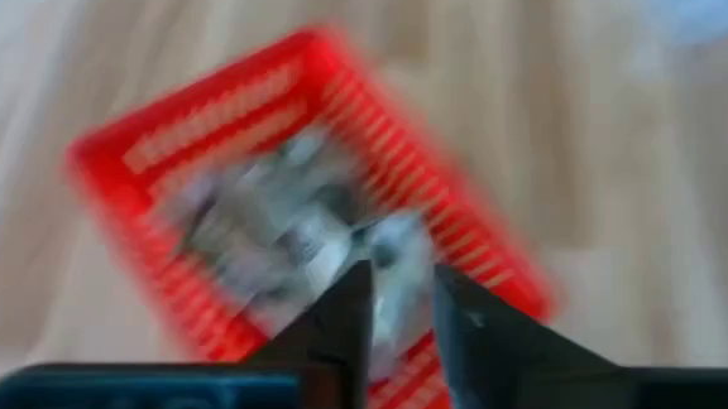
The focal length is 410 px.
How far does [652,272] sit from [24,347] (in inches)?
12.33

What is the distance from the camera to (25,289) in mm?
171

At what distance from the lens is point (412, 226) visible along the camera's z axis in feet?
0.59

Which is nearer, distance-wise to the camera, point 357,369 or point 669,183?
point 357,369

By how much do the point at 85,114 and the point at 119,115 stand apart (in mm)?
15

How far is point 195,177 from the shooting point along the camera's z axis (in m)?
0.18

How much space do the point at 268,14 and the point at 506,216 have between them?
7.09 inches

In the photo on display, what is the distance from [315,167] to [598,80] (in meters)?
0.21

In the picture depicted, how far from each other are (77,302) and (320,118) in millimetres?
134

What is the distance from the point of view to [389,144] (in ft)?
0.59

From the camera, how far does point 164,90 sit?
21.3 centimetres

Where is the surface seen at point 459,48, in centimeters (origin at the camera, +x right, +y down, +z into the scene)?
(6.1, -9.9, 26.1)

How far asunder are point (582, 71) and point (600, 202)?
0.314 feet

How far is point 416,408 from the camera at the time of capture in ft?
0.47

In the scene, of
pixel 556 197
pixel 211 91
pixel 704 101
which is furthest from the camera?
pixel 704 101

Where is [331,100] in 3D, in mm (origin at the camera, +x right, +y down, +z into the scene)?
(-15, -49, 195)

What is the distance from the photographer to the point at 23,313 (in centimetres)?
16.8

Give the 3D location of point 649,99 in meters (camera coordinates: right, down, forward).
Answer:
(0.198, -0.073, 0.280)

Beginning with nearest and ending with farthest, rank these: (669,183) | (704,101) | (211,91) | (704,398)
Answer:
(704,398) → (211,91) → (669,183) → (704,101)

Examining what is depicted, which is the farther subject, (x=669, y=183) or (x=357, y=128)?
(x=669, y=183)

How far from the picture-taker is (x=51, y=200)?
185 mm

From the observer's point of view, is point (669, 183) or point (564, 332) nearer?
point (564, 332)

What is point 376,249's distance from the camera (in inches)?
7.20
